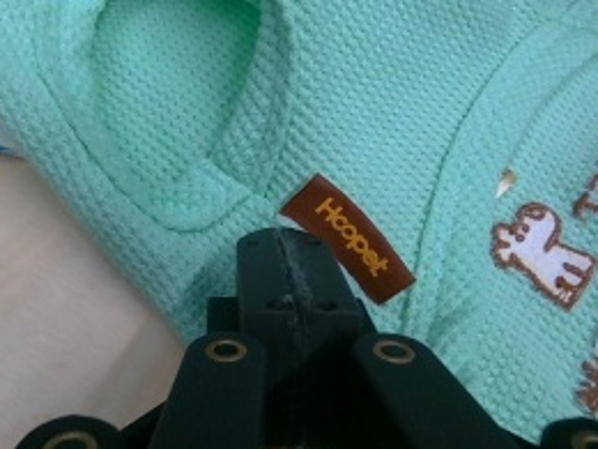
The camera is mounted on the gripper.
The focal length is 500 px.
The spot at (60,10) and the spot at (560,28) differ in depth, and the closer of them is the spot at (60,10).
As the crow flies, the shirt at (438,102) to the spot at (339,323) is 0.067 metres.
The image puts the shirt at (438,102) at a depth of 0.120 metres.
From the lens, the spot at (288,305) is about 0.078 metres away.
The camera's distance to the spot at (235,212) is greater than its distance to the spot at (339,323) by 0.022 metres.
